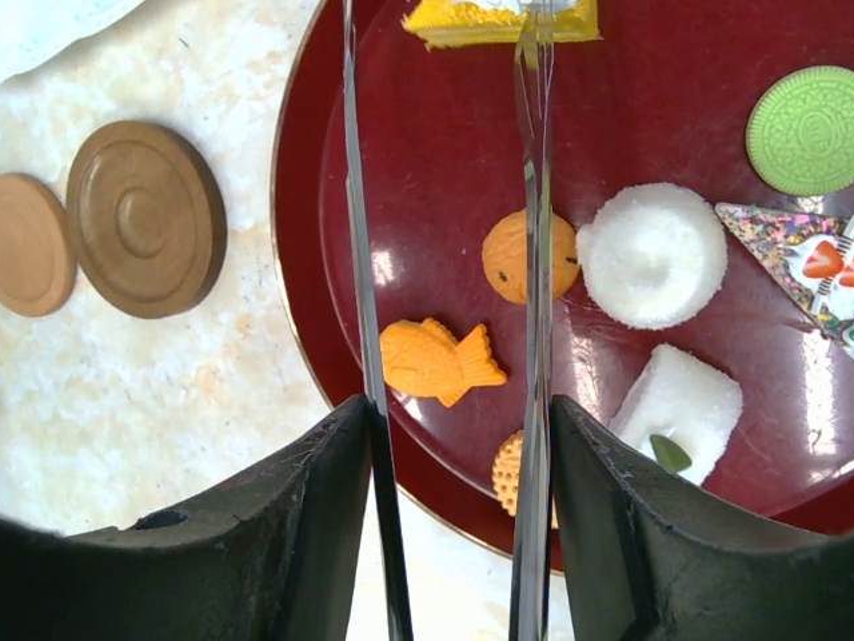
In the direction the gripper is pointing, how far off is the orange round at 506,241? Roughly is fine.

109 millimetres.

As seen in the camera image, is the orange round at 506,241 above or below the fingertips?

Above.

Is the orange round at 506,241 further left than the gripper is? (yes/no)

No.

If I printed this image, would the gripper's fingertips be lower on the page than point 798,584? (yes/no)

No.

